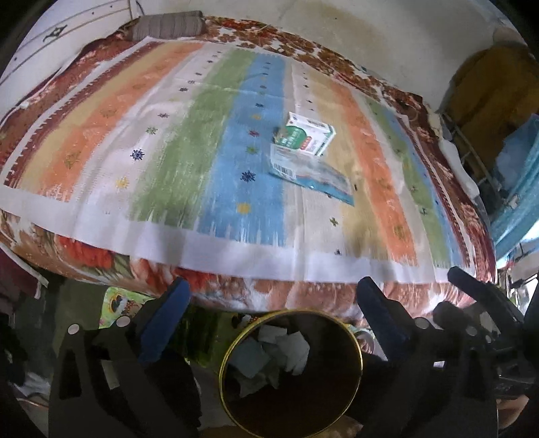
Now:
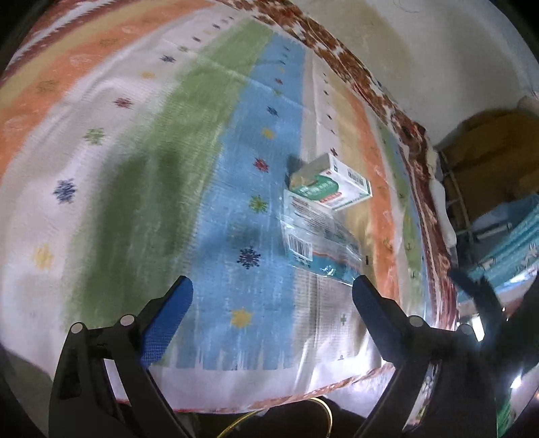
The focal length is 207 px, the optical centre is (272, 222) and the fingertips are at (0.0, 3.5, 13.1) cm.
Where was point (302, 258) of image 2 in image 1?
[286, 176]
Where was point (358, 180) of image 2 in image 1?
[319, 124]
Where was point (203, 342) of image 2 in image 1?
[216, 219]
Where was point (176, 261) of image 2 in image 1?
[202, 177]
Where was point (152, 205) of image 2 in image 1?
[188, 155]
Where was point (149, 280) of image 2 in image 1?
[186, 185]
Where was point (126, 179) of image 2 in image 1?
[172, 147]
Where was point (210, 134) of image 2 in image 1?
[218, 122]
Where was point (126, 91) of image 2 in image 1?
[163, 109]
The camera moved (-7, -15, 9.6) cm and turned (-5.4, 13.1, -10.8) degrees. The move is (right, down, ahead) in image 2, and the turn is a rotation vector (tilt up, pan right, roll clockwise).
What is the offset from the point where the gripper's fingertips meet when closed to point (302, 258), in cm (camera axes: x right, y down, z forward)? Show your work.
In image 1: (286, 176)
Lens distortion: small
With the camera's turn undone = (286, 176) rotated by (5.4, -13.1, 10.8) degrees = (249, 154)
Parallax in y = 154 - 258 = -104 px
Pixels from centre = 154 - 222 = -68 px
Depth = (focal length * move down - pixels from centre * move ahead) / parallax = (207 * (-15) - (-68) * 9.6) / (-104) = (-3105 - (-652.8)) / (-104) = -2452.2 / (-104) = 23.6 cm
Right of the camera = (x - centre x) * depth / focal length = (302 - 272) * 23.6 / 207 = 3.4 cm
Down from the camera = (y - centre y) * depth / focal length = (258 - 222) * 23.6 / 207 = 4.1 cm
Offset = (right, down, depth) - fingertips = (3.4, 4.1, 23.6) - (0.0, 3.5, 13.1) = (3.4, 0.6, 10.5) cm
Would the fingertips close on that exact spot? no
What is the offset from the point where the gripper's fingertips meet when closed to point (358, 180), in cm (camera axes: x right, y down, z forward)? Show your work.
In image 1: (319, 124)
Lens distortion: too large to triangulate
Depth by eye: about 25.2 cm
Right of the camera: about 11.3 cm
Down from the camera: about -5.6 cm
Offset = (right, down, depth) - fingertips = (11.3, -5.6, 25.2) - (0.0, 3.5, 13.1) = (11.3, -9.1, 12.1) cm
Would the fingertips close on that exact spot? no
